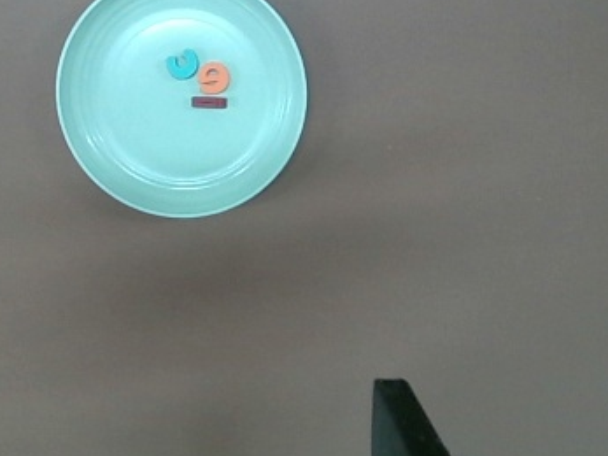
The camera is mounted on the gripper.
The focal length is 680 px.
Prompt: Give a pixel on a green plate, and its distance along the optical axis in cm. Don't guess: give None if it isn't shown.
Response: x=123, y=132, 55.6cm

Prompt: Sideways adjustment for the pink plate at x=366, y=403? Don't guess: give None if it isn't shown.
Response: None

